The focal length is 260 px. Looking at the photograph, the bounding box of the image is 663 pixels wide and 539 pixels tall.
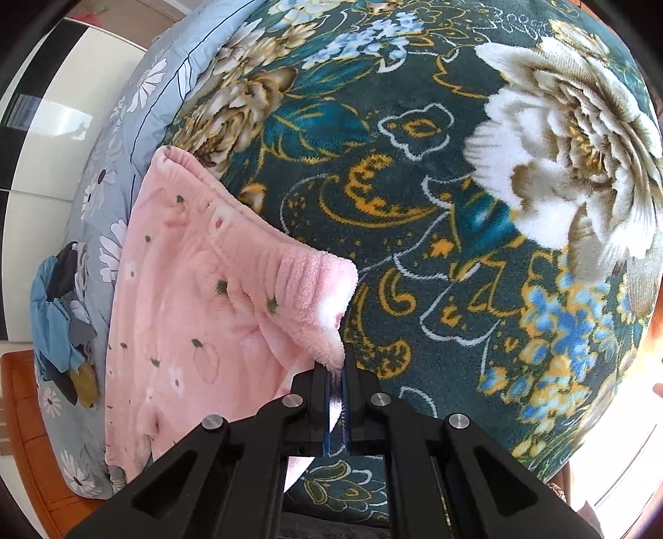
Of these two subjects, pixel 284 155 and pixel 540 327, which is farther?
pixel 284 155

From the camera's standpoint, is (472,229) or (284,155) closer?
(472,229)

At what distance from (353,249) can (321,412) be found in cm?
10.3

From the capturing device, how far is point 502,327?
11.8 centimetres

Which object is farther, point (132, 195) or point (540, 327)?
point (132, 195)

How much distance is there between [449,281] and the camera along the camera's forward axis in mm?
132

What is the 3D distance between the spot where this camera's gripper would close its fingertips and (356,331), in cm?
2.9

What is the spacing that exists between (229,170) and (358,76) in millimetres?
146

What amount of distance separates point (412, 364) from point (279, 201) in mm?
145

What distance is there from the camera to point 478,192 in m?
0.12

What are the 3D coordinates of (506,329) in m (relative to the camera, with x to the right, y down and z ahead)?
(0.100, 0.025, 0.117)

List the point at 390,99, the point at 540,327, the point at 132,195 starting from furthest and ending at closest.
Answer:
the point at 132,195 → the point at 390,99 → the point at 540,327

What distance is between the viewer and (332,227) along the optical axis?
161mm

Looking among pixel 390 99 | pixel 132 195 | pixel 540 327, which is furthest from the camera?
pixel 132 195

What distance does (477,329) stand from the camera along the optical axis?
124 mm

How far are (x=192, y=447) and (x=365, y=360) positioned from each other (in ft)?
0.37

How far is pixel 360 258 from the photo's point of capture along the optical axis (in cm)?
15.4

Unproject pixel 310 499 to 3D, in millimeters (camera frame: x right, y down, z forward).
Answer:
(-17, 190, 166)

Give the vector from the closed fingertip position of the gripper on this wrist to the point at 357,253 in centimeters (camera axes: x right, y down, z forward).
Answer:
(1.6, -5.6, 2.5)

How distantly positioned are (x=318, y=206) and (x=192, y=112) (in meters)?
0.29

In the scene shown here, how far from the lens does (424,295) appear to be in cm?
13.8

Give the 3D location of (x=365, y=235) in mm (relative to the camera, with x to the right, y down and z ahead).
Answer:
(22, -30, 153)

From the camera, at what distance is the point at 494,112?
0.389ft

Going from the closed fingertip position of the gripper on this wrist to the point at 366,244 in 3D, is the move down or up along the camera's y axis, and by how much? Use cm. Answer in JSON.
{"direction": "up", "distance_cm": 6.1}

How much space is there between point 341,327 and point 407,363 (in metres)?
0.05

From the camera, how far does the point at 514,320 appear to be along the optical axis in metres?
0.12

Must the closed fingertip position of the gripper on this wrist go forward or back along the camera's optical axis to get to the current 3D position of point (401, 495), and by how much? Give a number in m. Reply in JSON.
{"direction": "back", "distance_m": 0.088}
